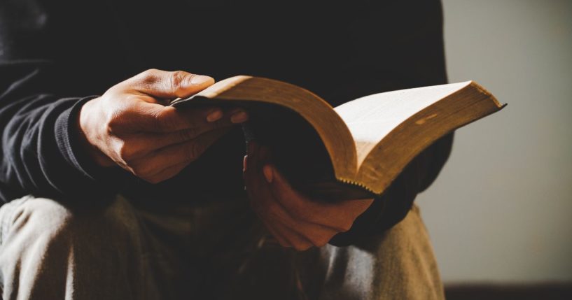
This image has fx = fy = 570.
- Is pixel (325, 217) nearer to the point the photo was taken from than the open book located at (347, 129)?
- No
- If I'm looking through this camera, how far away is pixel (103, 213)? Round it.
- About 59 centimetres.
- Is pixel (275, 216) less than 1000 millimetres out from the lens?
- Yes
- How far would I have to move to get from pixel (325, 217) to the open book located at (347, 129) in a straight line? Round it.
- Estimated: 12 centimetres.
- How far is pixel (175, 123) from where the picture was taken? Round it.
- 45 centimetres, roughly.
